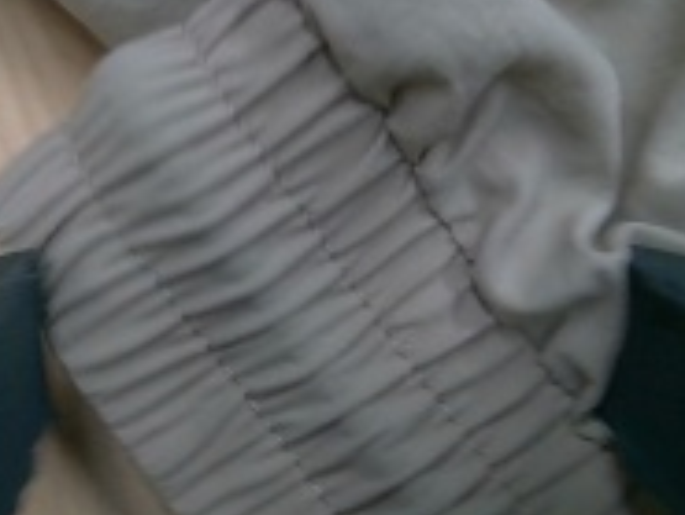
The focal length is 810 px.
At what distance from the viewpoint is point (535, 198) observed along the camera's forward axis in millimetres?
97

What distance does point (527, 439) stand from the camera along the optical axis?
0.094 m

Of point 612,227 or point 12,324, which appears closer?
point 12,324

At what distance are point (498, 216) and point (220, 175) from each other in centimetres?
3.3

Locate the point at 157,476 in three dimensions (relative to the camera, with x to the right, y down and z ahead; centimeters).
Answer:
(-2.1, 2.5, 9.1)

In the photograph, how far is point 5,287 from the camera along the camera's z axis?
8.1 centimetres

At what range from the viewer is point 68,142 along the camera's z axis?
0.312 feet

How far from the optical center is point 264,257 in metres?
0.092

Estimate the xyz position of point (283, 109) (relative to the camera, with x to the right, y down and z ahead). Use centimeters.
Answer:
(-0.7, -1.7, 9.4)

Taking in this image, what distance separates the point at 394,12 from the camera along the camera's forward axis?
92 mm

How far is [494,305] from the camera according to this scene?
94 millimetres

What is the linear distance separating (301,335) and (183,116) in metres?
0.029

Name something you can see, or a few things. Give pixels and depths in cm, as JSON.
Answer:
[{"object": "gathered elastic waistband", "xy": [305, 313], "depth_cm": 9.2}]

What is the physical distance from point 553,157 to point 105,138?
0.053m

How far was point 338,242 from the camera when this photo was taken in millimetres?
95

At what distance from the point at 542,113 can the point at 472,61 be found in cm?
1.1
